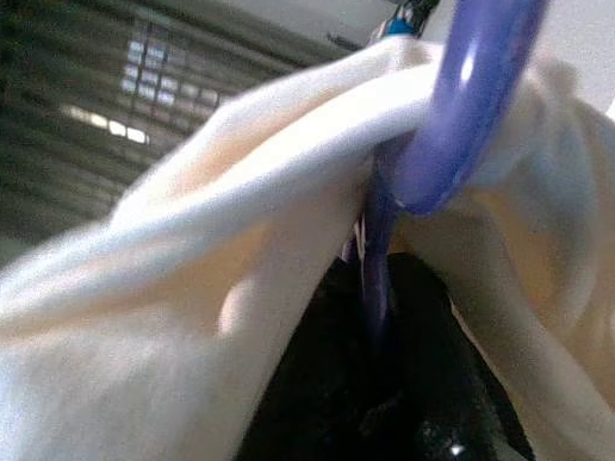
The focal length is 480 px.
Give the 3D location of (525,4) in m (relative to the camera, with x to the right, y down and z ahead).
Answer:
(0.024, -0.025, 0.052)

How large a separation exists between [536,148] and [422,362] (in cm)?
3.6

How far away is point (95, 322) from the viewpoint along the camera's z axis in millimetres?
63

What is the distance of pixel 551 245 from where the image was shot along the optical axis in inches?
3.30

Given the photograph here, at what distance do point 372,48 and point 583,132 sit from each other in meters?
0.036

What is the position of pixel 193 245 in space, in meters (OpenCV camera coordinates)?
(-0.015, 0.002, 0.064)

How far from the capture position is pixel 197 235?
64mm

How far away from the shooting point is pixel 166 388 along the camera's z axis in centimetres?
5.8

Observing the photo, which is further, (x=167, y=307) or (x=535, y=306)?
(x=535, y=306)

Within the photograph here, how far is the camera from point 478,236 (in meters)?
0.080

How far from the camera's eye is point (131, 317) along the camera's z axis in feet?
0.207

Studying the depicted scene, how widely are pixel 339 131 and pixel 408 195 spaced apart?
13 millimetres

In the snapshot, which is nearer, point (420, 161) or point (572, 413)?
point (420, 161)

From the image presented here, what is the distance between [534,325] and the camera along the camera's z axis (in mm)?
80

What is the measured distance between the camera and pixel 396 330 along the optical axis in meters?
0.072

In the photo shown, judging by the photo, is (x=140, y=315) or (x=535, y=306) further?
(x=535, y=306)

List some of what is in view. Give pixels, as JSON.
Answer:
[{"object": "purple hanger", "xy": [473, 78]}]
